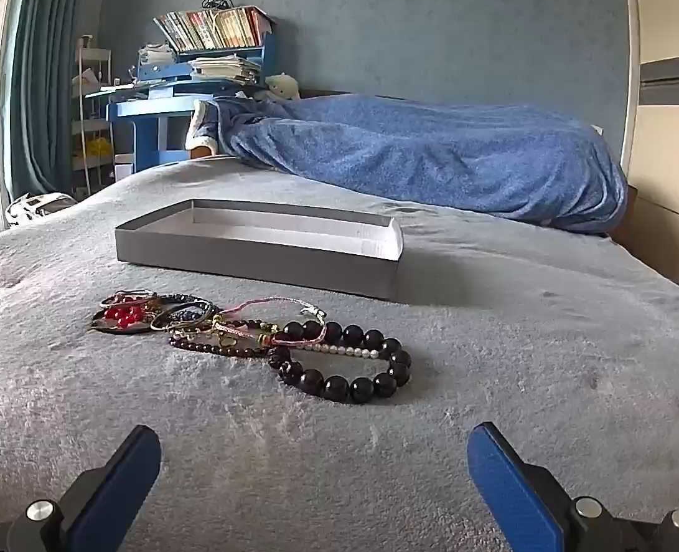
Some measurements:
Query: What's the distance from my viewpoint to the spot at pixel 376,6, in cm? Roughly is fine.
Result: Somewhere near 158 centimetres.
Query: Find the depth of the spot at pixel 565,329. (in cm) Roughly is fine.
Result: Estimated at 33 centimetres.
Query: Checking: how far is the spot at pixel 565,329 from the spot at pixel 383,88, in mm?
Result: 1707 millimetres
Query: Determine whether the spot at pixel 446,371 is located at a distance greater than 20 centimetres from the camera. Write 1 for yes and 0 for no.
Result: 1
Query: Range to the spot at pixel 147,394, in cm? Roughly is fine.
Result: The spot at pixel 147,394 sits about 18 centimetres away.
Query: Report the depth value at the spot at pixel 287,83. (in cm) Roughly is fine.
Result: The spot at pixel 287,83 sits about 168 centimetres away.
